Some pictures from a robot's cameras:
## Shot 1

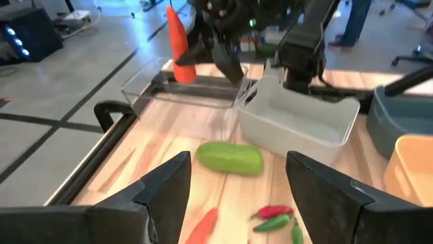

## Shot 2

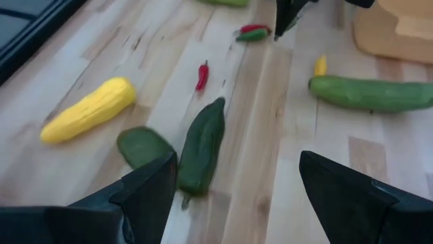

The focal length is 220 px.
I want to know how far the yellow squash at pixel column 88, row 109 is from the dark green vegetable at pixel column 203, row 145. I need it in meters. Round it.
0.15 m
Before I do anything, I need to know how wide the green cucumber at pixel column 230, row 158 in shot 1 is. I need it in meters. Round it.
0.05 m
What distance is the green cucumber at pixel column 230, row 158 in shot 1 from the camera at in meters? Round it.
0.37 m
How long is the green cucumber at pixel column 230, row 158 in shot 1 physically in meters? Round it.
0.12 m
